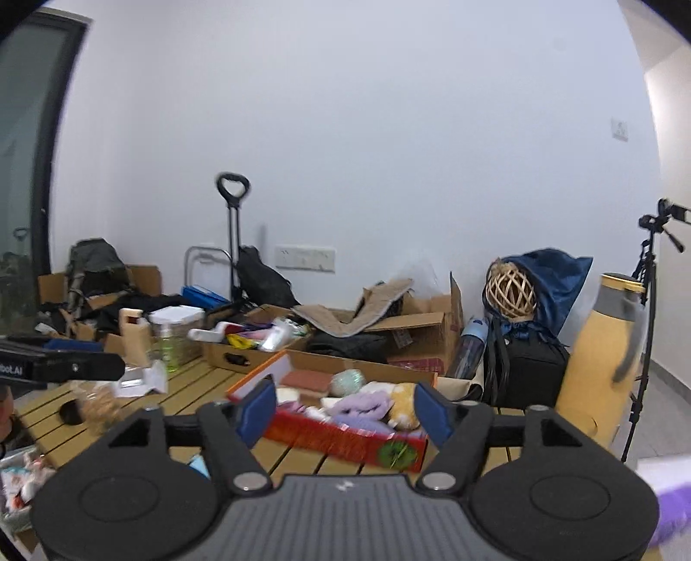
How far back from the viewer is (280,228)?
1269 mm

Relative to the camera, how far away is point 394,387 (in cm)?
57.9

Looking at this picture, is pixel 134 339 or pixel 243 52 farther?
pixel 243 52

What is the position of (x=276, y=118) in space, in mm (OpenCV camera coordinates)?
(-296, -813, 1153)

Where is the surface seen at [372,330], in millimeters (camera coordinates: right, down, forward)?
(61, 47, 786)

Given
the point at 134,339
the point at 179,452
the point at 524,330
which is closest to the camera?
the point at 179,452

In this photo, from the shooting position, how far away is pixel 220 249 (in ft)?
4.468

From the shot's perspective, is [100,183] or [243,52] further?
[100,183]

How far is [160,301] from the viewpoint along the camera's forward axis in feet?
3.542

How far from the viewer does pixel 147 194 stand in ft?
4.617

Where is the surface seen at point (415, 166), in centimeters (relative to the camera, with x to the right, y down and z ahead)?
(24.9, -52.6, 106.6)

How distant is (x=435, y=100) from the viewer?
38.49 inches

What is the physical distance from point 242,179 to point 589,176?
1307mm

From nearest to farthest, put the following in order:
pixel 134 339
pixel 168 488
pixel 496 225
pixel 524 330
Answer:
pixel 168 488, pixel 134 339, pixel 524 330, pixel 496 225

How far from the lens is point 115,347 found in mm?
832

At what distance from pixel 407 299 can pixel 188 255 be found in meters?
1.060

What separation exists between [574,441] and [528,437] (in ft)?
0.050

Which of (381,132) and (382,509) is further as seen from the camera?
(381,132)

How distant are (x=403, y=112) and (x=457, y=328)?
81.4cm

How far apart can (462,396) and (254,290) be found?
2.504 feet

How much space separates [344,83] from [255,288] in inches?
34.85

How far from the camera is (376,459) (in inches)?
16.91

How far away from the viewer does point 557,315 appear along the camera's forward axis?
0.843 metres
